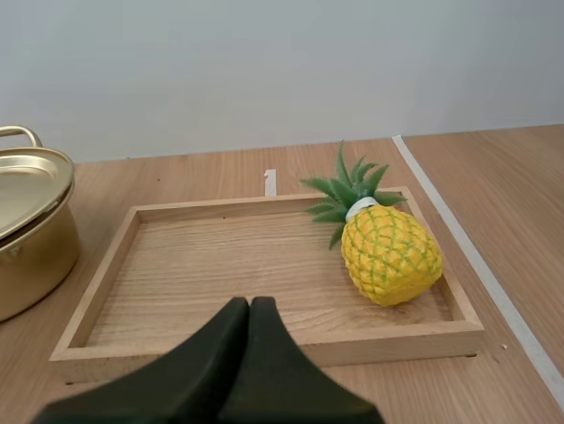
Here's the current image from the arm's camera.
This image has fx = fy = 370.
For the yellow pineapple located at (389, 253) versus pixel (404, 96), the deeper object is pixel (404, 96).
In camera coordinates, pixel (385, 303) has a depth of 237 mm.
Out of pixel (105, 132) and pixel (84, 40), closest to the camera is pixel (84, 40).
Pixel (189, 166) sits 458 mm from the camera.
